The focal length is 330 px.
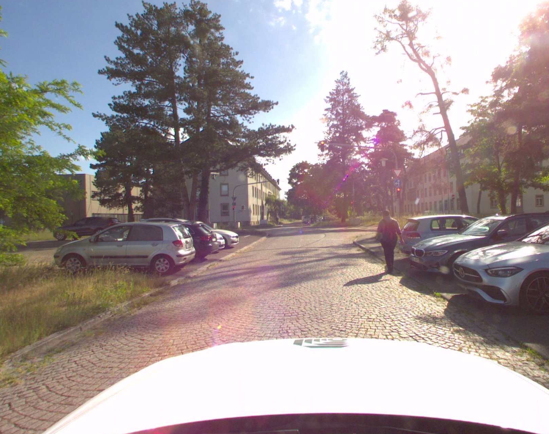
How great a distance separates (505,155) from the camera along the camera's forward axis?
10540mm

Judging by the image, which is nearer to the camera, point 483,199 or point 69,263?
point 69,263

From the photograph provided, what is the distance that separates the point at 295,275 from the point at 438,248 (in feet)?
11.6

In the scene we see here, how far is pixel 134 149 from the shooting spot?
27.9 m

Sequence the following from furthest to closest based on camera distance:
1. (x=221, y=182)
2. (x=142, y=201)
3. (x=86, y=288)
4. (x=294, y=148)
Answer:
1. (x=221, y=182)
2. (x=142, y=201)
3. (x=294, y=148)
4. (x=86, y=288)

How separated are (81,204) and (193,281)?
62267 mm

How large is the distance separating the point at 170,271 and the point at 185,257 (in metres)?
0.57

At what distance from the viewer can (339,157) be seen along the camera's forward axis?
50.4 meters

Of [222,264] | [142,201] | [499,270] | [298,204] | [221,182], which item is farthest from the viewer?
[298,204]

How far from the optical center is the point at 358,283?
23.7 feet

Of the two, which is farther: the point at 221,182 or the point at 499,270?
the point at 221,182

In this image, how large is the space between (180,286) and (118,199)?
48.3 metres

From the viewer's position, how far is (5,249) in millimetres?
10467

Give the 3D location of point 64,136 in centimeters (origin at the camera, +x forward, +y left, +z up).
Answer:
(1215, 697, 269)

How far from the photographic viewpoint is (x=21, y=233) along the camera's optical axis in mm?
9746

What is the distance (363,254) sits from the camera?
12.8 metres

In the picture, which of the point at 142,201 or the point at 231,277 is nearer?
the point at 231,277

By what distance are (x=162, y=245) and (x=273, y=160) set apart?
2286 cm

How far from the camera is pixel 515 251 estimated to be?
4991 millimetres

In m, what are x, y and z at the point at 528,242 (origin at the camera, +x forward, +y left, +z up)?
(5.41, -4.58, -0.45)

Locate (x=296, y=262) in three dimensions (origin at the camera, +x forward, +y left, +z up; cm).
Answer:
(1094, -79, -149)

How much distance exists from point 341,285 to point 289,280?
1.39 metres

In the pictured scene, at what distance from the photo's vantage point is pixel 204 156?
30.6 m
